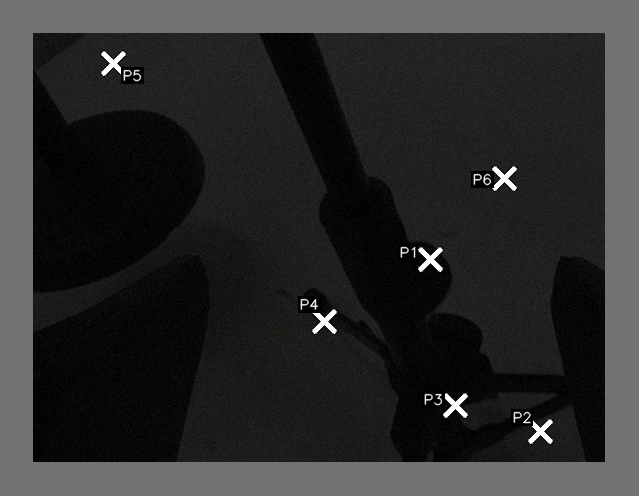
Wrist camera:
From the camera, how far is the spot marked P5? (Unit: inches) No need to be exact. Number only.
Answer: 23
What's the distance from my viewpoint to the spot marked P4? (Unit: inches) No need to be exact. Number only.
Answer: 14
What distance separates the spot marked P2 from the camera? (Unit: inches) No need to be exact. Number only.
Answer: 11
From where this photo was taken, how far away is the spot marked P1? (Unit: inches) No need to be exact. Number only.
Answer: 6
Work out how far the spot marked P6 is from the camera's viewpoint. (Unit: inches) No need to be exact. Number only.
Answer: 15
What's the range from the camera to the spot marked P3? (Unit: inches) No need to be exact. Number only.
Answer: 9
